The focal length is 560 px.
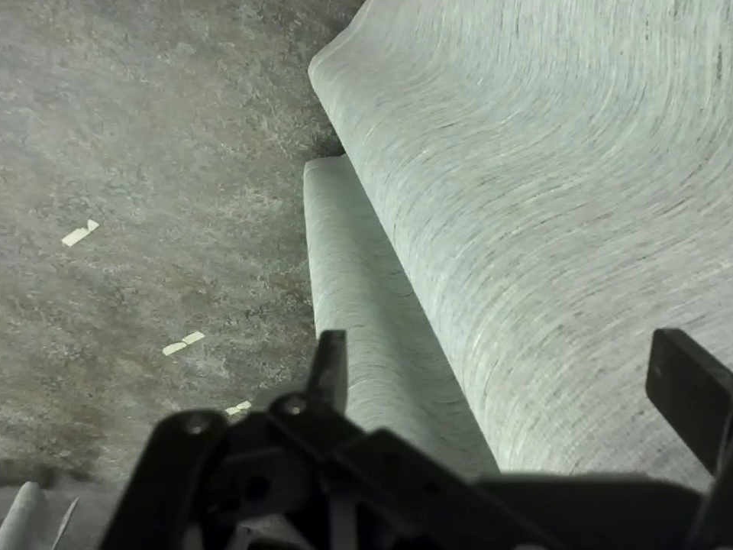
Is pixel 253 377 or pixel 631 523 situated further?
pixel 253 377

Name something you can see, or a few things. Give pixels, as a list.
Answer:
- curtains (545, 215)

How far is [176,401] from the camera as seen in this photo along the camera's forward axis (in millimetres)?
1744

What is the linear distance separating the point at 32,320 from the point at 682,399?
1768mm

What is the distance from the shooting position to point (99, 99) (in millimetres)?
1368

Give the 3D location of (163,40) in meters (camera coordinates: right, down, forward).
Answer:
(-0.470, -0.547, 1.325)

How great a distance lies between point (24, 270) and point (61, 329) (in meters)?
0.191

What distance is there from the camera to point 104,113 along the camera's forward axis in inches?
54.46

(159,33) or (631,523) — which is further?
(159,33)

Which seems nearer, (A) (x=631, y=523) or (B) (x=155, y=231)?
(A) (x=631, y=523)

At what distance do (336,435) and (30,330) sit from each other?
5.799ft

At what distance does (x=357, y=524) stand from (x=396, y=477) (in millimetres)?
19

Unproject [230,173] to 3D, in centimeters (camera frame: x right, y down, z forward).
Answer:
(-35.3, -26.5, 147.1)

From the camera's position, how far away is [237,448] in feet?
0.368

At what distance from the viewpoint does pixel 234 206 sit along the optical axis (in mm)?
1507

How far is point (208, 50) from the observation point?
1.345 meters

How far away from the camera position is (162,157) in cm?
144.0

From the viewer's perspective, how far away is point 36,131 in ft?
4.546
